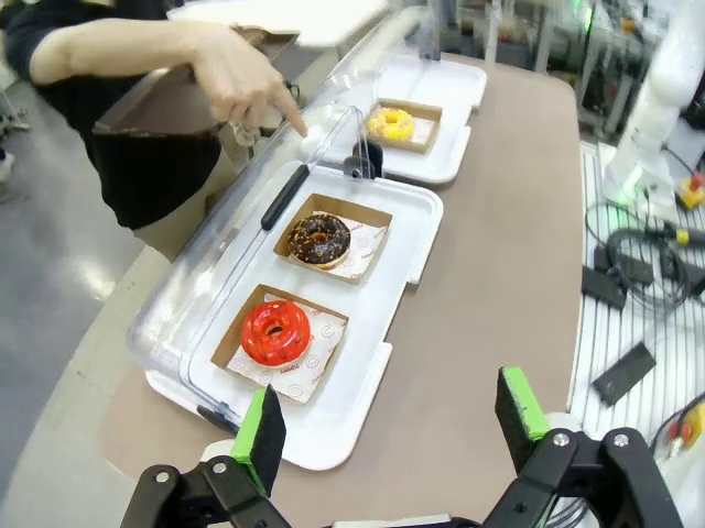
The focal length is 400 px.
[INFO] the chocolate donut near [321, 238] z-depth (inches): 23.2
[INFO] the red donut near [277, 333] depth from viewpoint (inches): 20.7
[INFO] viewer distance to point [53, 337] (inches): 60.9
